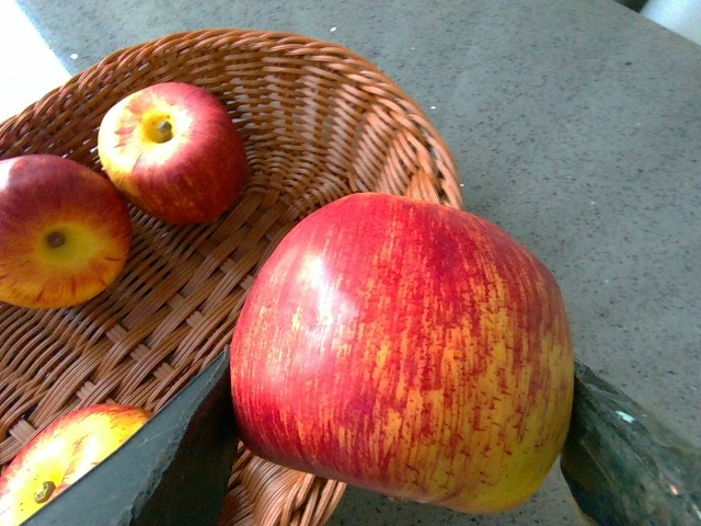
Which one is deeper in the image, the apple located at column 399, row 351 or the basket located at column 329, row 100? The basket is further.
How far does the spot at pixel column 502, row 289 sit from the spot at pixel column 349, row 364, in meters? Straight line: 0.03 m.
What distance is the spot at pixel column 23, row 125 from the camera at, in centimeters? Maybe 22 cm.
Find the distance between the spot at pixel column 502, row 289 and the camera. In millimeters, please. Depth: 72 mm.
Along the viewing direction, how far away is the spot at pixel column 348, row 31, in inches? Approximately 14 in.
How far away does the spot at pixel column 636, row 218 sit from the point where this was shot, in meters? Looks like 0.29 m.
